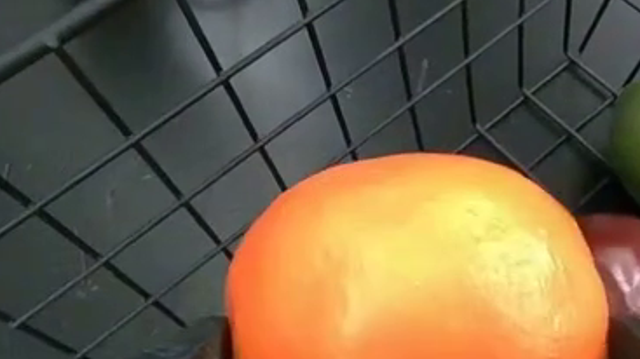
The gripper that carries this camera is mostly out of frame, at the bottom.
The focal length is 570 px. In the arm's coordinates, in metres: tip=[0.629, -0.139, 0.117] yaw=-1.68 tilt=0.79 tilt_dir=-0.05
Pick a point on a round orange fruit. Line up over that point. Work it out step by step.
Round orange fruit: at (417, 325)
Going straight down, the gripper lands at: (433, 349)
Gap right in the image: about -0.004 m
Gap up in the image: about -0.004 m
Image right, in the arm's axes = (cos(yaw), sin(yaw)) = (cos(-1.68), sin(-1.68)) = (-0.109, -0.994)
Image up, in the arm's axes = (-sin(yaw), cos(yaw)) = (0.994, -0.109)
Move = gap right * image right + gap up * image up = -0.004 * (-0.109, -0.994) + (-0.004) * (0.994, -0.109) = (-0.004, 0.004) m
Target = tip + move = (0.629, -0.139) + (-0.004, 0.004) = (0.625, -0.135) m
Distance to move = sqrt((-0.004)^2 + 0.004^2) = 0.006 m
Lined up already (within 0.02 m)? 0.006 < 0.02, so yes
